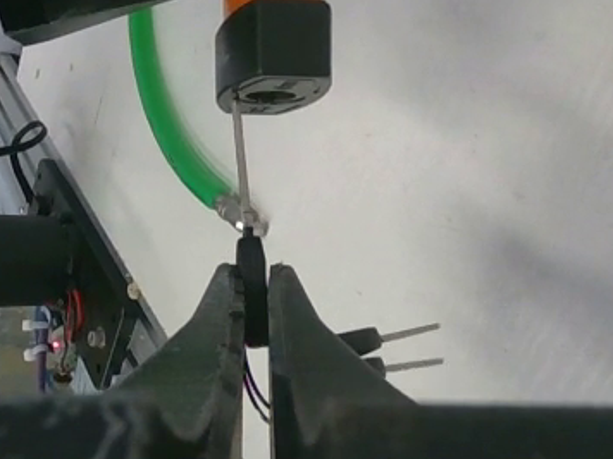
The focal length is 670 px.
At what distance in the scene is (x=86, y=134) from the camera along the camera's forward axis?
456 mm

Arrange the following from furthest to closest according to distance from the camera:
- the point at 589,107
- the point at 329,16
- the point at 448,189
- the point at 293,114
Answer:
the point at 293,114 > the point at 448,189 > the point at 589,107 > the point at 329,16

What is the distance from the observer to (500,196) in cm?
20.1

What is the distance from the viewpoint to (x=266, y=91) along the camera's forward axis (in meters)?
0.143

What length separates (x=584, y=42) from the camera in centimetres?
18.1

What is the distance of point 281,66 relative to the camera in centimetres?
13.3

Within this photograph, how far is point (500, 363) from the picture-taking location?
0.656 feet

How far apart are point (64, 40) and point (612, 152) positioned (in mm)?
440

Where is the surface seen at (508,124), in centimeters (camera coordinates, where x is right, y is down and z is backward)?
(5.9, -3.1, -19.9)

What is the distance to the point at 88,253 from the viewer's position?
0.428 metres

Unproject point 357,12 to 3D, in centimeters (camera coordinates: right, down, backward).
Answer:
(1.9, -8.2, -25.0)

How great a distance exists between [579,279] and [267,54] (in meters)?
0.106

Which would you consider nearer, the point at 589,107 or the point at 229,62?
the point at 229,62

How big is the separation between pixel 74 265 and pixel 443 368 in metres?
0.297

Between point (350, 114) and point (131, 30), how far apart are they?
0.621 feet

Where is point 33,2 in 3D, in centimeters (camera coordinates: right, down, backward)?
(-7.1, -5.9, -16.8)

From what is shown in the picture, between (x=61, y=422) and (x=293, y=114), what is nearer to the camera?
(x=61, y=422)

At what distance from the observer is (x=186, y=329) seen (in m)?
0.104

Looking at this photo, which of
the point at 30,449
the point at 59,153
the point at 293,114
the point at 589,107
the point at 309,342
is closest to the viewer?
the point at 30,449

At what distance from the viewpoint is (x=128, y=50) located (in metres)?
0.410

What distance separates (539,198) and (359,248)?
74 millimetres

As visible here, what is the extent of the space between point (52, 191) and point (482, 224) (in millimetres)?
373

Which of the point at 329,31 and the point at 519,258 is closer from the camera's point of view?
the point at 329,31
